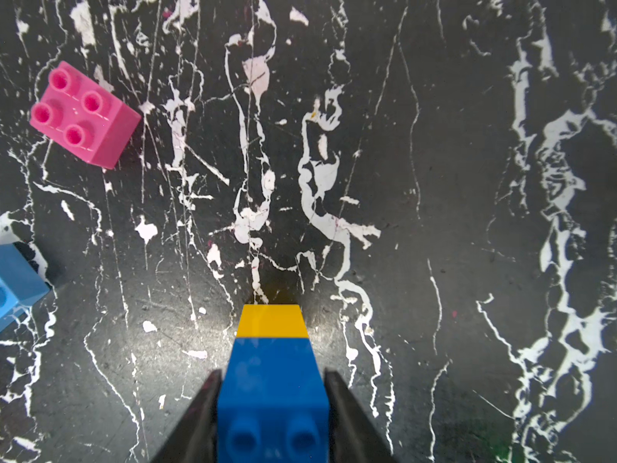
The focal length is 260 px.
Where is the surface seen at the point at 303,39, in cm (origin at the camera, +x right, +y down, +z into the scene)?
(-0.4, -9.7, 14.2)

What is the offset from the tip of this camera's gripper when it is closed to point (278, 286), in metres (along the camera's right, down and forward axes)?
(-0.007, -0.022, 0.054)

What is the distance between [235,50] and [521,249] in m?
0.195

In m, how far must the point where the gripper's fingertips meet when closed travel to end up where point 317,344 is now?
0.063

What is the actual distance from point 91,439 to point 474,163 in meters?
0.269

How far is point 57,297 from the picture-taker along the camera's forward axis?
0.129 meters

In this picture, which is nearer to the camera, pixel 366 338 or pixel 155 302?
pixel 155 302

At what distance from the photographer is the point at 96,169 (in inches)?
5.06

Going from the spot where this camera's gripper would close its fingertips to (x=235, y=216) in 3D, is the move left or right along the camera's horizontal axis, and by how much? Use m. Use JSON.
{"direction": "left", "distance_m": 0.030}

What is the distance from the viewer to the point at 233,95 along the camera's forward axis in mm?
138

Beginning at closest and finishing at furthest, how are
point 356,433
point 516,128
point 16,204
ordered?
point 356,433
point 16,204
point 516,128

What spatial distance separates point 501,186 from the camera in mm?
165

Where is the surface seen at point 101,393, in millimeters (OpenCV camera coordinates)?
(-121, 88, 136)

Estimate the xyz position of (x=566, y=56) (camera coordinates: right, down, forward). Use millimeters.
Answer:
(143, -92, 166)

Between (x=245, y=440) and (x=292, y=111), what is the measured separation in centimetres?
13.7

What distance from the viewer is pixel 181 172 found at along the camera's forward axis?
13.6 cm

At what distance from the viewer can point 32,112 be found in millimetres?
102

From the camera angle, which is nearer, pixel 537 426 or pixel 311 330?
pixel 311 330

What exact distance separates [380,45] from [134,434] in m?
0.251

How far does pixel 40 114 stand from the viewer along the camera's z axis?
10.5 centimetres

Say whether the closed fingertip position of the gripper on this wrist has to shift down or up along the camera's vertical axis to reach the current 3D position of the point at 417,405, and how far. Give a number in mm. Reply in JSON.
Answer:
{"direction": "down", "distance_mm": 48}

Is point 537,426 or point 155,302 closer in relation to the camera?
point 155,302

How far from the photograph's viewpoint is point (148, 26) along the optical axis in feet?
0.421

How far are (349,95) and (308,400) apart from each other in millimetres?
139

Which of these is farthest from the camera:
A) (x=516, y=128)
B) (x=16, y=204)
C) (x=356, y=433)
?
(x=516, y=128)

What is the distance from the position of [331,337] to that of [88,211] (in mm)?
153

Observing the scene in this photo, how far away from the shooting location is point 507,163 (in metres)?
0.165
